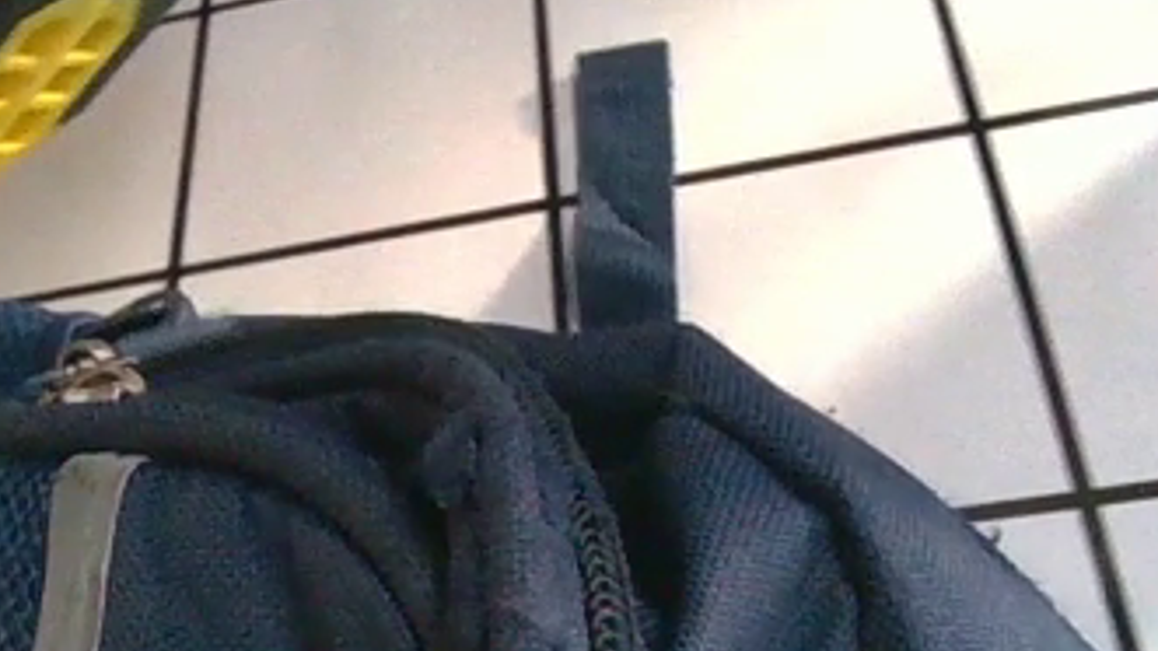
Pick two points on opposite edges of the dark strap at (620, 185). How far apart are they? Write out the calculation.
Real size ≈ 2.3 cm
Edges: (579, 185), (673, 185)
Size in pixels = 673 − 579 = 94 px
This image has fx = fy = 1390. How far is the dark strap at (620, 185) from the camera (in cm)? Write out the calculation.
Distance = focal length × real size ÷ size in pixels = 1390 × 2.3 ÷ 94 = 34.0 cm
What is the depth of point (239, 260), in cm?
35.4
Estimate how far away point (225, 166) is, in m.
0.373
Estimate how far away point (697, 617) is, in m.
0.125
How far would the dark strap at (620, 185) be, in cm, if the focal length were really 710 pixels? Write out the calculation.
Distance = focal length × real size ÷ size in pixels = 710 × 2.3 ÷ 94 = 17.4 cm
